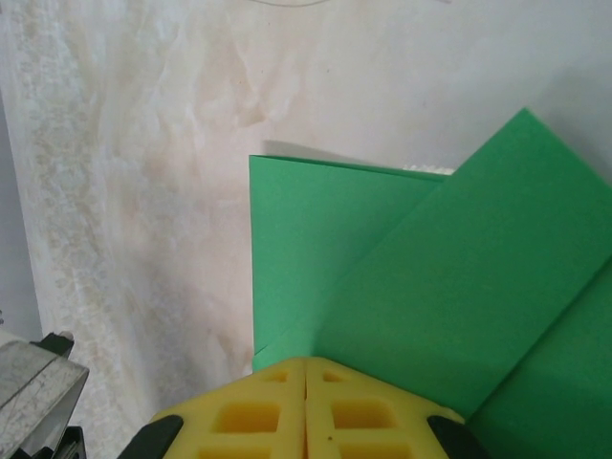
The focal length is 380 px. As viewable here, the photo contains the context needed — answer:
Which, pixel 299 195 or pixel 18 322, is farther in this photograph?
pixel 18 322

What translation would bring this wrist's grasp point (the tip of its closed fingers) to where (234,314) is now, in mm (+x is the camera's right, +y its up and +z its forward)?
(-24, 9, 28)

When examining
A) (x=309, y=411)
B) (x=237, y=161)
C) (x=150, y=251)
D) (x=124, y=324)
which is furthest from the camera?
(x=124, y=324)

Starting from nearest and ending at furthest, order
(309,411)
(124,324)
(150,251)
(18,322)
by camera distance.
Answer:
(309,411)
(150,251)
(124,324)
(18,322)

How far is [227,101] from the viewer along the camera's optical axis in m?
0.107

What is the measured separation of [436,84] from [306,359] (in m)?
0.064

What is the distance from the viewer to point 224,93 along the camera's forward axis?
10.8cm

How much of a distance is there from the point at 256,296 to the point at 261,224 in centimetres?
2.2

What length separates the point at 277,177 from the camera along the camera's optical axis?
0.304 ft

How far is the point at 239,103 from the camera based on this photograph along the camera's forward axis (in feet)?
0.339

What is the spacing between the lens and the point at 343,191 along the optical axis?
78 mm

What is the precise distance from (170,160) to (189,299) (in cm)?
5.3

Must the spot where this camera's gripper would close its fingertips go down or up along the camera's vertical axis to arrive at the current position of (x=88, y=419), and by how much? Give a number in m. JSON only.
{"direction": "down", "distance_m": 0.134}

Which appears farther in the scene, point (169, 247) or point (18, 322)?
point (18, 322)

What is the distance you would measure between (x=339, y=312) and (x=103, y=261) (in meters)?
0.188

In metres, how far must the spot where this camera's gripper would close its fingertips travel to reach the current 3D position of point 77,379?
0.062

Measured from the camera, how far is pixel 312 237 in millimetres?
87

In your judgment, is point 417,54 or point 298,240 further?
point 298,240

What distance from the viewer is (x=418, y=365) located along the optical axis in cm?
7.2

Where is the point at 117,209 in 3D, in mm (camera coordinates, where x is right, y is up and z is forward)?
(-96, 12, 190)

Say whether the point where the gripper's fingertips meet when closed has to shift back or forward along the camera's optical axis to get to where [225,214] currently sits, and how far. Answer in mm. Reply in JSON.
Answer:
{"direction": "forward", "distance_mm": 24}

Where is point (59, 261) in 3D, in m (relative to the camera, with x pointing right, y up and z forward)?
(-0.213, -0.024, 0.322)

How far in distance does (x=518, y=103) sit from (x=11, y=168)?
57.5 cm

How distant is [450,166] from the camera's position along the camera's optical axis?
2.56 inches

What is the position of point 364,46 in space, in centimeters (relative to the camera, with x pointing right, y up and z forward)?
(1.1, 3.7, 7.3)

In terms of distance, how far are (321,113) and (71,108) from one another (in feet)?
0.683

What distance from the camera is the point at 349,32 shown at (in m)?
0.075
